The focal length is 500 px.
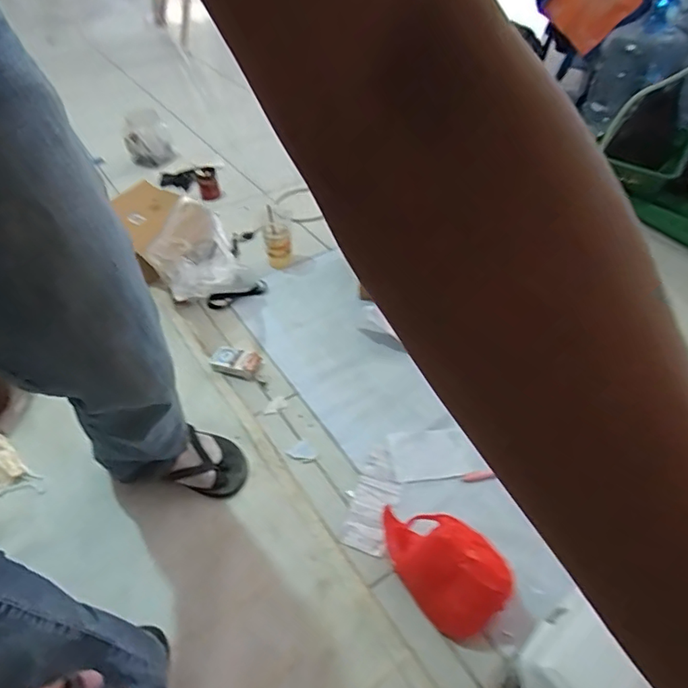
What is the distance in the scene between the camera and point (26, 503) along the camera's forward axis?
2.877 ft

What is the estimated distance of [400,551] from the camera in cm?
77.0

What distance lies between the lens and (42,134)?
0.373 metres

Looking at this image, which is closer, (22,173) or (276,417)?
(22,173)

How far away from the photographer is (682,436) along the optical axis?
13.6 cm

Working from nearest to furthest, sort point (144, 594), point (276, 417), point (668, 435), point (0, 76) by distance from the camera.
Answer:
point (668, 435) → point (0, 76) → point (144, 594) → point (276, 417)

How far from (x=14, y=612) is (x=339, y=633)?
440 mm

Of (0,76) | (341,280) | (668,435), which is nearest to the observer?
(668,435)

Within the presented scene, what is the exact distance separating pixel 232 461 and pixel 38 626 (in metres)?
0.447

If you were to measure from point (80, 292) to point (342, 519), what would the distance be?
580 mm

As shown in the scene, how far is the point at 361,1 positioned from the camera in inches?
5.99

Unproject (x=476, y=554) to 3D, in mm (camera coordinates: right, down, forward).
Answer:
(186, 296, 697)

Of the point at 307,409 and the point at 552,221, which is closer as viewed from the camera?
the point at 552,221

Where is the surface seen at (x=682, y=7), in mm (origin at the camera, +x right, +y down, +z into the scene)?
(1021, -1015, 1496)

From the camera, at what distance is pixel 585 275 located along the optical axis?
15.5 centimetres

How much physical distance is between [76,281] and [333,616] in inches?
23.76

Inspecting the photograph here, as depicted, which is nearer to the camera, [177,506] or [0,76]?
[0,76]

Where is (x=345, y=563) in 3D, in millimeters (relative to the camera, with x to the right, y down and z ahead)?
(2, 353, 797)

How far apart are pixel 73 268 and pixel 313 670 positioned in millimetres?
625

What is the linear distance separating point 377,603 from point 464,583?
0.141m

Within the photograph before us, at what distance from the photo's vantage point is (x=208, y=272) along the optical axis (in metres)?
1.087

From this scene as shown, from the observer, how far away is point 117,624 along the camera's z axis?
610mm

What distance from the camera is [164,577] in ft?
2.575
